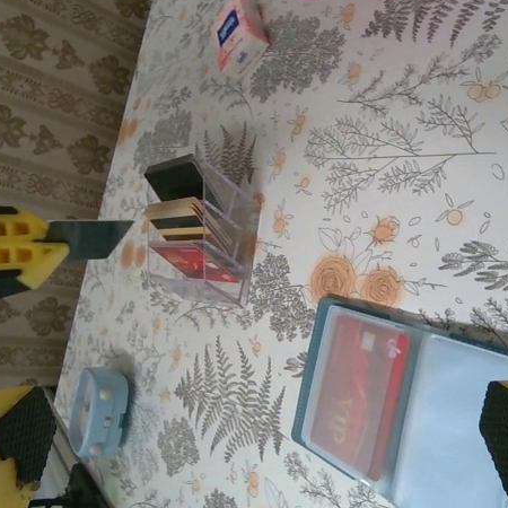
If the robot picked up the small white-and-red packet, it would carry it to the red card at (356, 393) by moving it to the right in the frame.
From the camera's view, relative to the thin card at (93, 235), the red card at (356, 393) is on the right.
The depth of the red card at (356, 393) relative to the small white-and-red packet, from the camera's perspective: closer.
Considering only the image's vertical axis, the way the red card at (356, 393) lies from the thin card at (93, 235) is down.
